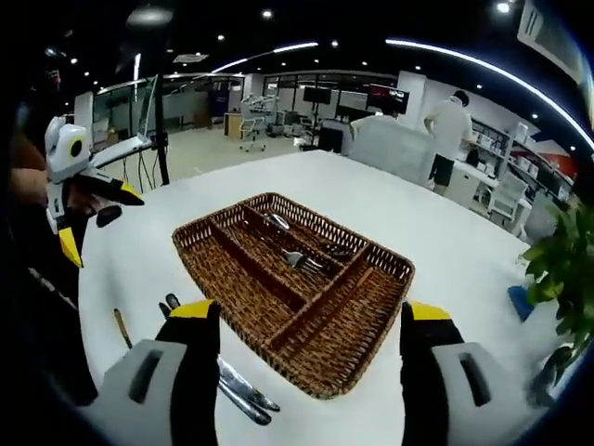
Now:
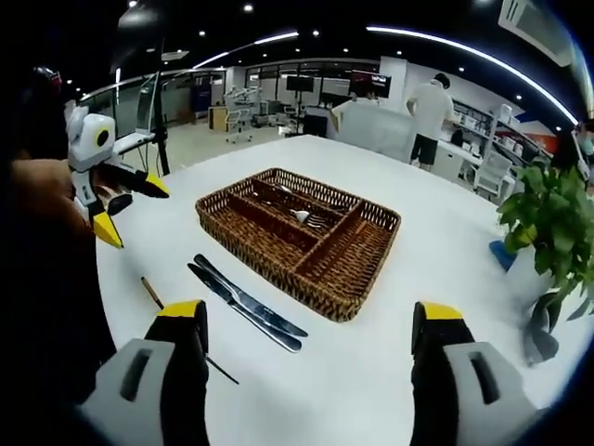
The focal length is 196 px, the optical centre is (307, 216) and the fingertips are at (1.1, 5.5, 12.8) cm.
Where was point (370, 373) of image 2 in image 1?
out of view
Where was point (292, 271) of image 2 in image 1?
[265, 346]
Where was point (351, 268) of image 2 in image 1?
[345, 333]
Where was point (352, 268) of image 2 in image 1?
[346, 334]
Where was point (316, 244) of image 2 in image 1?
[302, 310]
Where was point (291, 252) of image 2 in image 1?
[275, 307]
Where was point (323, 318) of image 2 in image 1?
[302, 393]
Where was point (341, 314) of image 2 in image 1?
[323, 395]
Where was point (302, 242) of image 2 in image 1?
[287, 297]
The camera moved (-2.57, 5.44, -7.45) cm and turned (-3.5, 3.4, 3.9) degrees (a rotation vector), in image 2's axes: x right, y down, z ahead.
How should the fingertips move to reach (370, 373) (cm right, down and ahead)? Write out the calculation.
Same point in image 1: out of view, so can't triangulate
Depth ≈ 17.6 cm
Right of the camera ≈ 7.8 cm
Down from the camera ≈ 19.4 cm
Offset = (right, down, depth) − fingertips = (7.8, 19.4, 17.6) − (1.1, 5.5, 12.8) = (6.7, 13.9, 4.8) cm
Is that point where the fingertips would close? no
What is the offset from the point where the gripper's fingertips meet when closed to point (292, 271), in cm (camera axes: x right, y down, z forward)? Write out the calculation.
Same point in image 1: (265, 346)
Lens distortion: too large to triangulate
Depth ≈ 24.2 cm
Right of the camera ≈ -1.9 cm
Down from the camera ≈ 7.0 cm
Offset = (right, down, depth) − fingertips = (-1.9, 7.0, 24.2) − (1.1, 5.5, 12.8) = (-3.0, 1.5, 11.4) cm
Is that point where the fingertips would close? no
